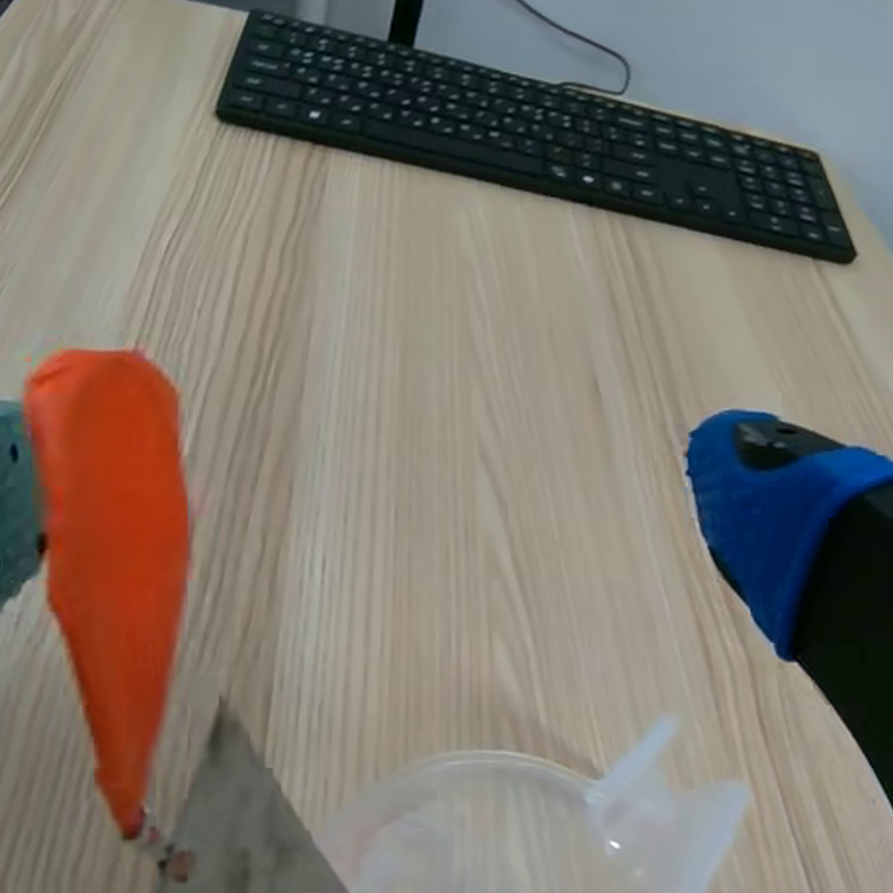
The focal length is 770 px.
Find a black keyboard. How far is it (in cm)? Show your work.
Location: (536, 129)
Endpoints: (230, 64), (840, 204)
Apparent span = sqrt((840 - 230)**2 + (204 - 64)**2) = 626 px
Real span ~ 41.6 cm
Distance from the camera = focal length * real span / apparent span = 770 * 41.6 / 626 = 51.2 cm
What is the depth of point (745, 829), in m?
0.254
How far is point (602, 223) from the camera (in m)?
0.467
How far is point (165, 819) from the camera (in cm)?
21.5
